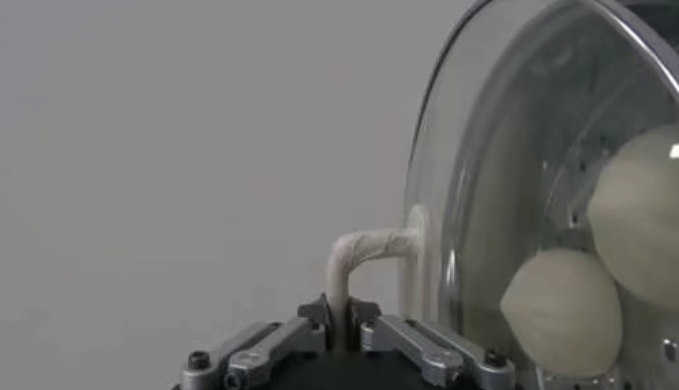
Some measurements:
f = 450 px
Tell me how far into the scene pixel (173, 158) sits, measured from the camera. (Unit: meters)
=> 0.500 meters
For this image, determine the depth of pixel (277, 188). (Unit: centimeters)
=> 52.0 centimeters
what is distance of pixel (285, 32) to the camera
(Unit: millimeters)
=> 512 millimeters
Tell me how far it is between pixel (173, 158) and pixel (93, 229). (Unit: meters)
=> 0.122 meters
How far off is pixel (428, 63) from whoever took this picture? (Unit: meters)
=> 0.530 meters
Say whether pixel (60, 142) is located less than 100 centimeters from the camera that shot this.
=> yes
